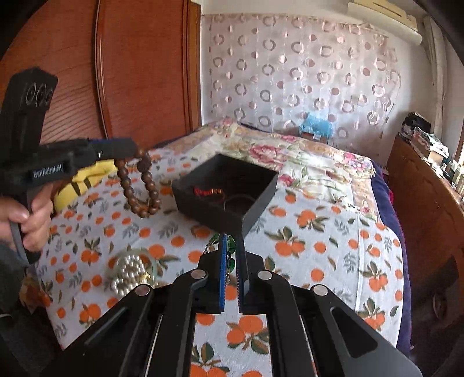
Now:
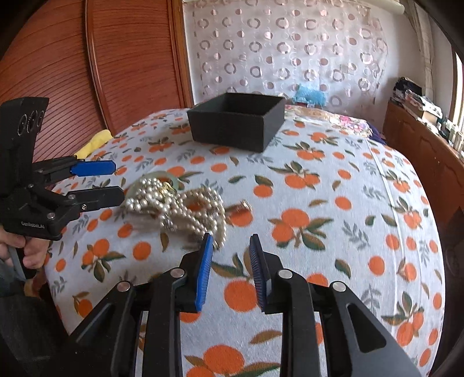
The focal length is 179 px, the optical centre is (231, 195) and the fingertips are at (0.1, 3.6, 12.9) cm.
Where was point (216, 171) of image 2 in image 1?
[192, 260]
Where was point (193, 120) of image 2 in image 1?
[178, 199]
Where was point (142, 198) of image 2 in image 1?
[126, 281]
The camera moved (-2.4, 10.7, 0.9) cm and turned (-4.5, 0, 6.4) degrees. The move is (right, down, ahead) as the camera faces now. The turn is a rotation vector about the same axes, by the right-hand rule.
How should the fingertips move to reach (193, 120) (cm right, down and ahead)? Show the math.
In image 1: (178, 199)
Lens distortion: too large to triangulate
Depth: about 26.1 cm
Right of the camera: about -5.9 cm
Down from the camera: about -11.8 cm
Offset = (right, down, depth) - fingertips = (-5.9, -11.8, 26.1) - (0.1, 3.6, 12.9) = (-6.0, -15.4, 13.2) cm
Would the fingertips close on that exact spot? no
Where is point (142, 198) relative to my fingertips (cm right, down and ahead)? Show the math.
In image 1: (126, 281)
Lens distortion: too large to triangulate
Depth: about 17.0 cm
Right of the camera: about -9.2 cm
Down from the camera: about 0.3 cm
Offset = (right, down, depth) - fingertips = (-9.2, 0.3, 17.0) - (0.1, 3.6, 12.9) = (-9.3, -3.3, 4.1) cm
Would the fingertips close on that exact spot? no
